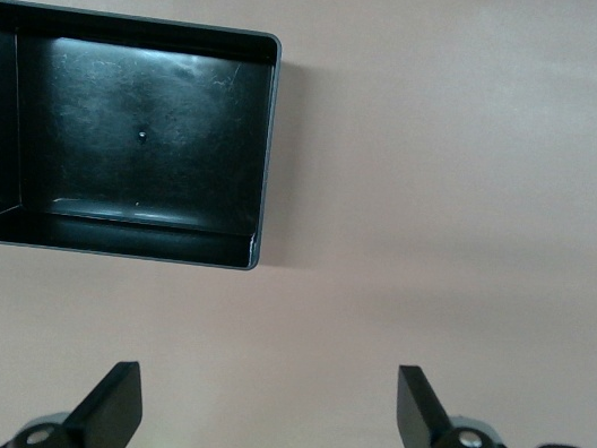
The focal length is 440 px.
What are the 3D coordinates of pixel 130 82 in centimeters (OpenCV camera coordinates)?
(-20.2, -17.1, 52.3)

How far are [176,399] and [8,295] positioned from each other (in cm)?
26.7

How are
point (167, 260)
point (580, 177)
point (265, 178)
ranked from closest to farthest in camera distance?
point (265, 178) < point (167, 260) < point (580, 177)

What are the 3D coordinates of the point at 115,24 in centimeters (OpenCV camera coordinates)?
(-18.7, -20.4, 44.2)

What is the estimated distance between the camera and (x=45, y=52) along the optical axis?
1.689 feet

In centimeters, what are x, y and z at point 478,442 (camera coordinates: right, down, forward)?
(4.2, 5.2, 10.3)

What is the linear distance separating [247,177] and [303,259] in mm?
130

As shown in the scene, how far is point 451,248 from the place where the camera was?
57.6cm

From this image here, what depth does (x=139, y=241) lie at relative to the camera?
1.675 ft

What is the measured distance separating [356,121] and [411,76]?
84 mm

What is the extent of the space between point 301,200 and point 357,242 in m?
0.092

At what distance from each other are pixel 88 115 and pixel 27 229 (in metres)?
0.152

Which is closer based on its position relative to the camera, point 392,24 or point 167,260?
point 167,260

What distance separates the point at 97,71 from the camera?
0.520 metres

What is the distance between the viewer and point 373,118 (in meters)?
0.536

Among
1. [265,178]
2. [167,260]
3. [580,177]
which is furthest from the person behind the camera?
[580,177]

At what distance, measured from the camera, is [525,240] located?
22.62 inches

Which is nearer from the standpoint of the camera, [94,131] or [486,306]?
[94,131]

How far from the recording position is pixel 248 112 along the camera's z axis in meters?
0.532

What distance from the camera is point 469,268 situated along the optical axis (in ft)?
1.911

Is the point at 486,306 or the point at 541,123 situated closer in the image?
the point at 541,123

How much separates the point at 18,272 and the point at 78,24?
328 mm

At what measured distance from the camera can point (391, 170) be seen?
1.806 feet
